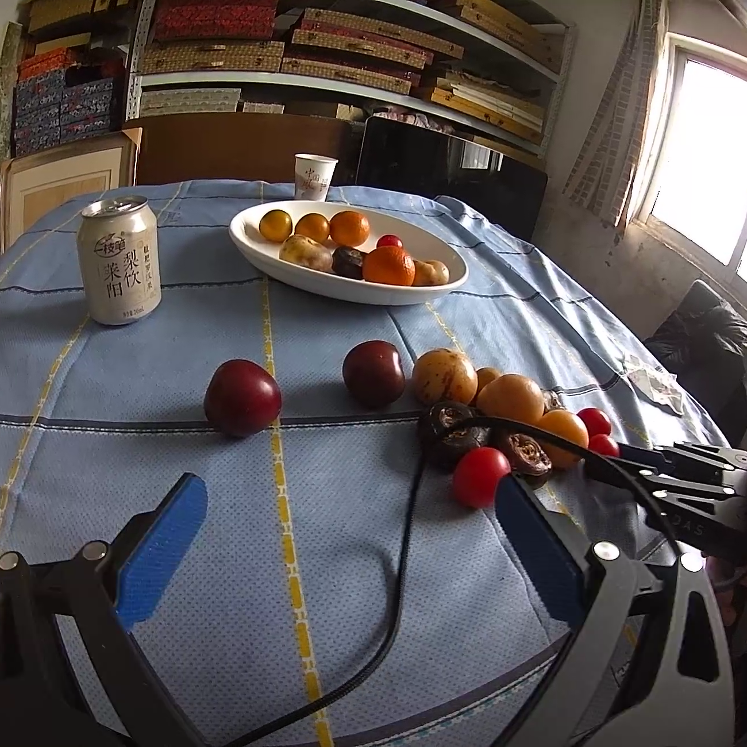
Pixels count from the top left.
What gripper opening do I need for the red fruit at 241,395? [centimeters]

about 3.9 centimetres

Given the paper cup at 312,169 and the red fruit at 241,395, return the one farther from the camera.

the paper cup

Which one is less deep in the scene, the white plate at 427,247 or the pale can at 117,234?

the pale can

